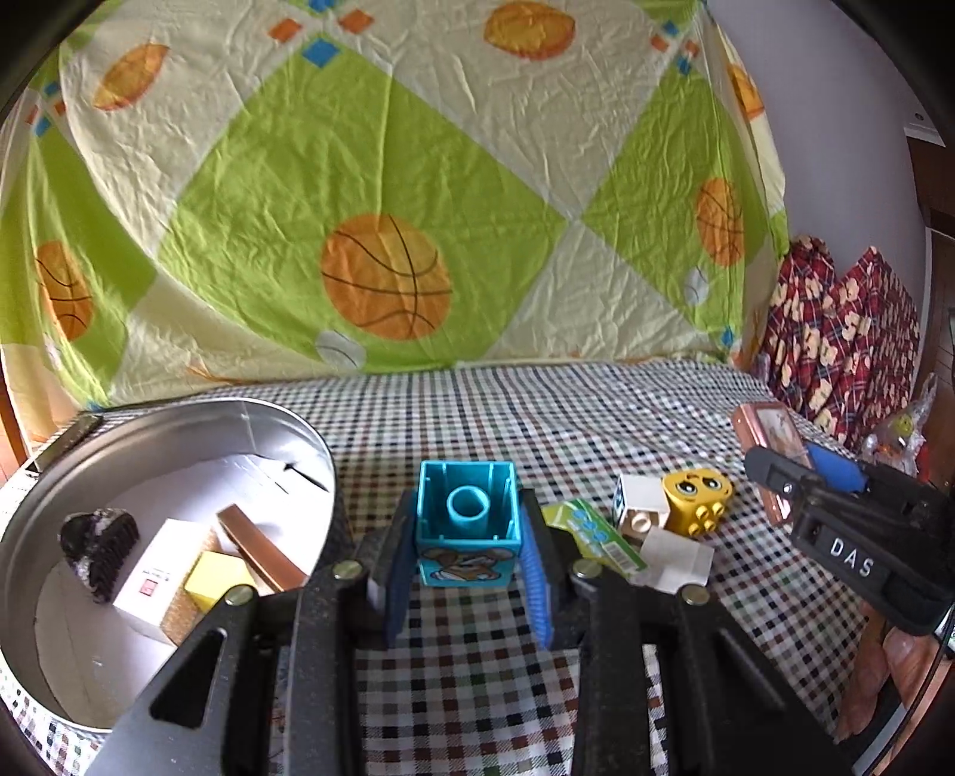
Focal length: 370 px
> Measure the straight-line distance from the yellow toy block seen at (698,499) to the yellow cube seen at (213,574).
About 0.296 m, straight-line.
